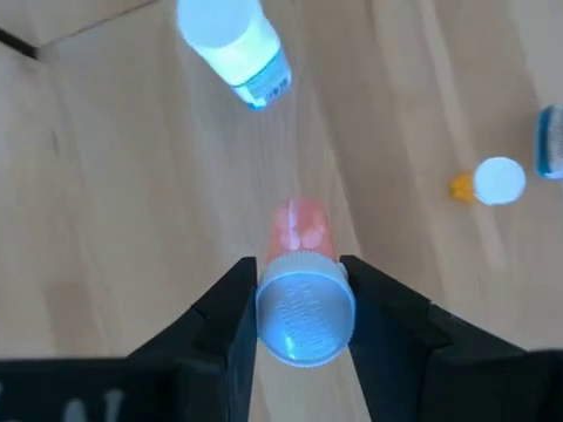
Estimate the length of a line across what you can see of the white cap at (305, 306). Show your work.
Physical span ≈ 2.8 cm
Edges: (305, 251), (305, 366)
Span in pixels = 366 − 251 = 115 px
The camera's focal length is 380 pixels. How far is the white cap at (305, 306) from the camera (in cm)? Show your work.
Depth = focal length × physical span / span in pixels = 380 × 2.8 / 115 = 9.3 cm
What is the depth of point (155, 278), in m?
0.277
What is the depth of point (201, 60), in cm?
27.1
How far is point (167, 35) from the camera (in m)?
0.276
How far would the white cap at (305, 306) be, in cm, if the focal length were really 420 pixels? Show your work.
Depth = focal length × physical span / span in pixels = 420 × 2.8 / 115 = 10.2 cm
